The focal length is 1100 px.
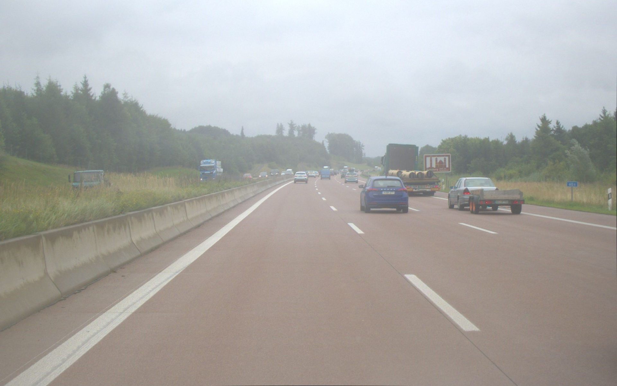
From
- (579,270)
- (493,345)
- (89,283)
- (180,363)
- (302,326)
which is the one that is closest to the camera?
(180,363)

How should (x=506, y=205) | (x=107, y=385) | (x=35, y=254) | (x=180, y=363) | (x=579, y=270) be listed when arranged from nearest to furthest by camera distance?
1. (x=107, y=385)
2. (x=180, y=363)
3. (x=35, y=254)
4. (x=579, y=270)
5. (x=506, y=205)

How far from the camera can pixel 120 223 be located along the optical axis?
1829cm

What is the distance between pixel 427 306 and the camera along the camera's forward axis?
12721 mm

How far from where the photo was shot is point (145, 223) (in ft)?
69.1

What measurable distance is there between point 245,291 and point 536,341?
510cm

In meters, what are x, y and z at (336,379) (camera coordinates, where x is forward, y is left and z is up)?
(8.35, -0.23, -1.43)

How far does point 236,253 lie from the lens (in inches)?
838

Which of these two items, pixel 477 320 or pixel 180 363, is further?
pixel 477 320

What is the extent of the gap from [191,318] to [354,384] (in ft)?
12.8

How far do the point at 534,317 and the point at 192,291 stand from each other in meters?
4.74

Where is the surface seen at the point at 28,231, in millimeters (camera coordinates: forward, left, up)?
(12897, 3260, -496)

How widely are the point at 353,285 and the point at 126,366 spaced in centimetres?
680

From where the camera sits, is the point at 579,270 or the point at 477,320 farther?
the point at 579,270

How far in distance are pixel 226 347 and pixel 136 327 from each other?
60.0 inches

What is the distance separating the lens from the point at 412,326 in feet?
36.7

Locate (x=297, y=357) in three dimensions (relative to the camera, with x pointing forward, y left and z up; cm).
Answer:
(919, 8, -140)

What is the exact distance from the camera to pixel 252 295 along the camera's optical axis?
1403 cm

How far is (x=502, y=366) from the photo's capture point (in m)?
8.92

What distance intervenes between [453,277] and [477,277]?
359 millimetres

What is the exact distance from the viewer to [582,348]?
9.91 metres

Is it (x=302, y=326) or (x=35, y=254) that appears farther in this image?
(x=35, y=254)

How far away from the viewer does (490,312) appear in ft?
40.7
